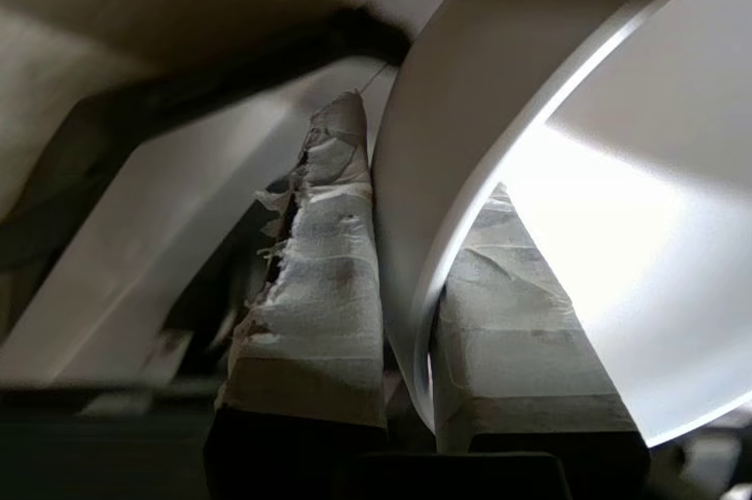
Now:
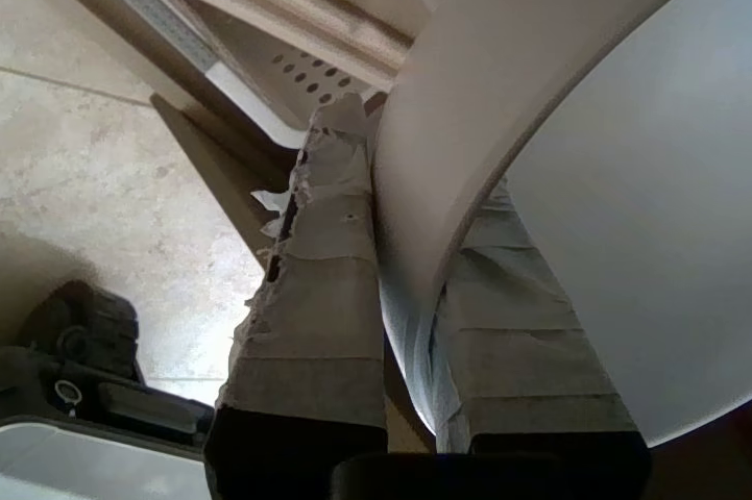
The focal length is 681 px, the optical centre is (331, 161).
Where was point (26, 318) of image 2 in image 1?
hidden
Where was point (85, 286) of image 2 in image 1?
[350, 8]
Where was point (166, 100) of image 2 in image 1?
out of view
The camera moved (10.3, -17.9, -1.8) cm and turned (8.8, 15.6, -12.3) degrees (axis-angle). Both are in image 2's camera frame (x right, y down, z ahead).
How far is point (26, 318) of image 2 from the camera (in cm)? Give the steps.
In image 1: hidden, so can't triangulate
Depth ≈ 68.6 cm
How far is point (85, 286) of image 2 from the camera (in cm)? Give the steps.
In image 1: (350, 8)
Lens distortion: small
With the camera's turn undone = (350, 8) rotated by (-8.8, -15.6, 12.3) degrees = (186, 100)
Shift in y = 100 - 286 = -186 px
Pixels from centre = 100 - 161 = -61 px
Depth = (focal length · move down - pixels from centre · move ahead) / shift = (681 · (-17.9) - (-61) · (-1.8)) / (-186) = (-12189.9 - 109.8) / (-186) = -12299.7 / (-186) = 66.1 cm
